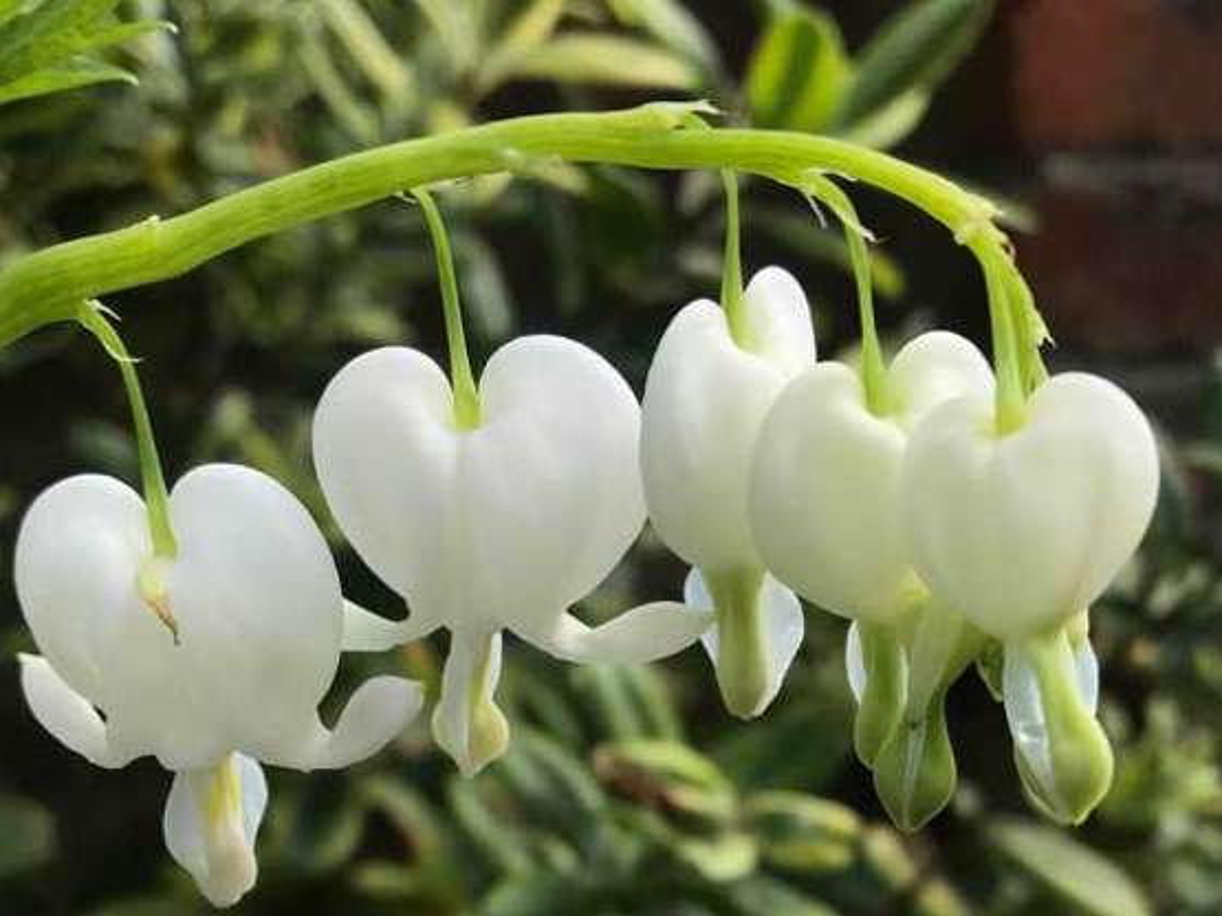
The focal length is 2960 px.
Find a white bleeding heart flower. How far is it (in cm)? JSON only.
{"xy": [718, 472], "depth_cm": 23.9}
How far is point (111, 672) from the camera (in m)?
0.24
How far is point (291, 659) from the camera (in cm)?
24.0
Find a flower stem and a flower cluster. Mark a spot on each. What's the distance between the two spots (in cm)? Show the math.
Flower stem: at (142, 423), depth ~ 23.7 cm
Flower cluster: at (562, 511), depth ~ 24.2 cm
Offset across the image ~ 3.4 cm
Depth offset = 24.2 - 23.7 = 0.5 cm
Straight-line distance = sqrt(offset across the image**2 + depth offset**2) = sqrt(3.4**2 + 0.5**2) = 3.4 cm
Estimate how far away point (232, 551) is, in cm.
23.8
